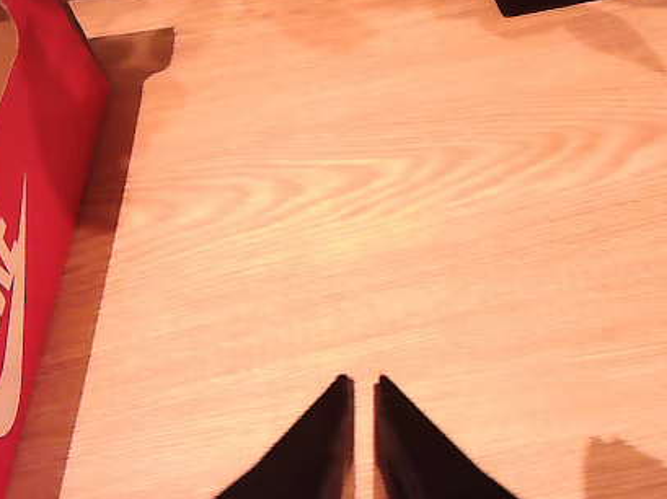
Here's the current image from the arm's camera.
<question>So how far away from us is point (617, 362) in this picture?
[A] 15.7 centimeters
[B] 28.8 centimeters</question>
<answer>[B] 28.8 centimeters</answer>
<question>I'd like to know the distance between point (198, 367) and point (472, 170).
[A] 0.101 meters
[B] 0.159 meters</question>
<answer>[B] 0.159 meters</answer>
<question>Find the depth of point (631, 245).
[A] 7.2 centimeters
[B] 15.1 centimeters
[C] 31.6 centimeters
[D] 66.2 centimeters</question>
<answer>[C] 31.6 centimeters</answer>
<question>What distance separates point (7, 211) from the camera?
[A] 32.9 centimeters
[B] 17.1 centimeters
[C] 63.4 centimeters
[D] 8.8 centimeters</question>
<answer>[A] 32.9 centimeters</answer>
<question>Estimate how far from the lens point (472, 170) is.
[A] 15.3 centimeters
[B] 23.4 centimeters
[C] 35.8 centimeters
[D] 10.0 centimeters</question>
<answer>[C] 35.8 centimeters</answer>
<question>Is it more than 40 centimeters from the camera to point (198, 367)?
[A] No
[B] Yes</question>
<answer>[A] No</answer>
